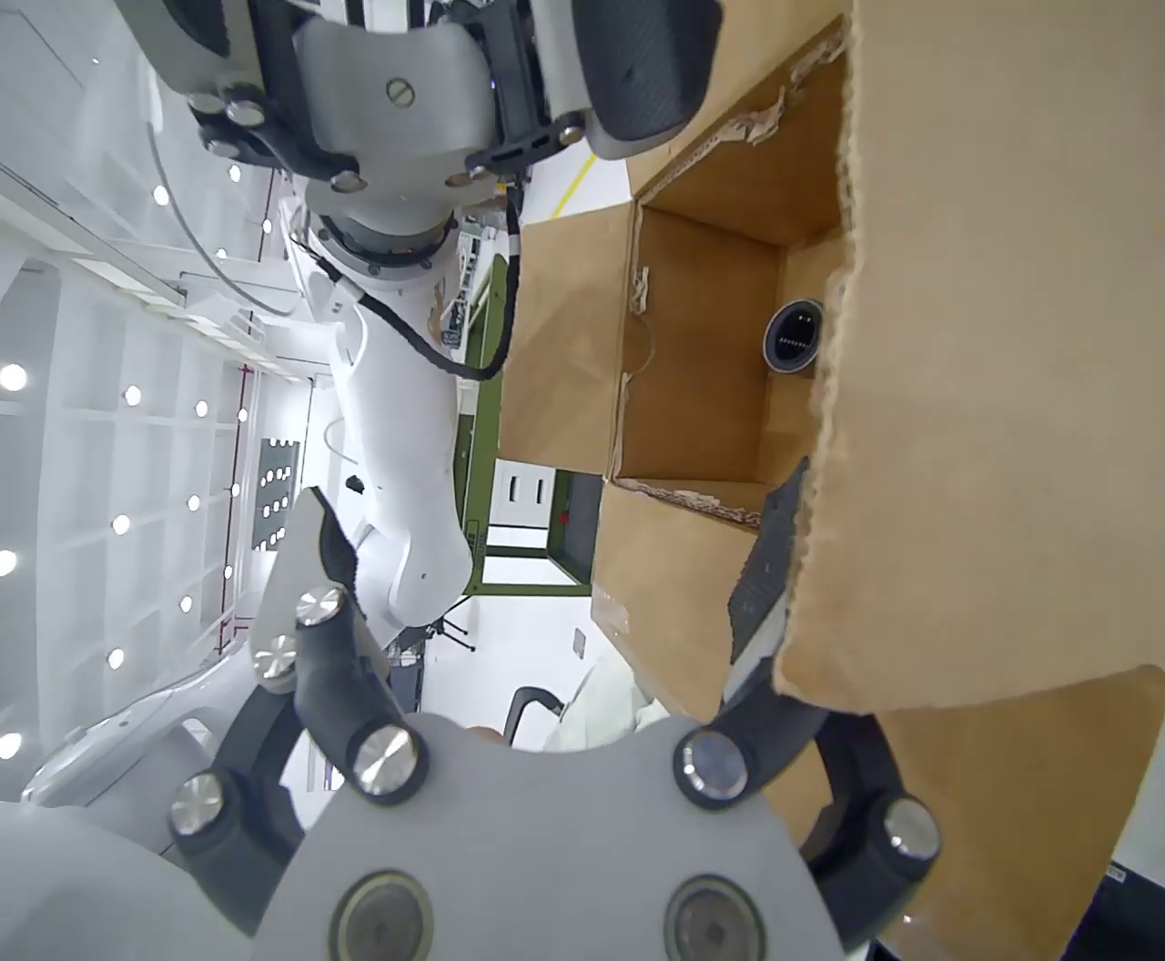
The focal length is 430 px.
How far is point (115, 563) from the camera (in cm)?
419.9
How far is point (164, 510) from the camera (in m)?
4.859
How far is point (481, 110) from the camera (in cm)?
12.8
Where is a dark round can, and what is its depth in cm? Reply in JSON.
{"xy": [795, 336], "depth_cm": 30.9}
